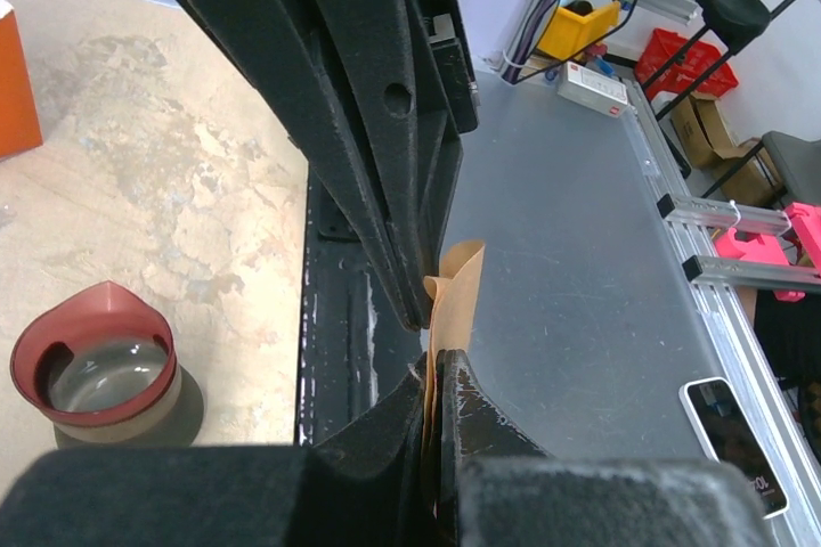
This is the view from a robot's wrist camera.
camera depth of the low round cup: 0.294 meters.
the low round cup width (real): 0.089 meters.
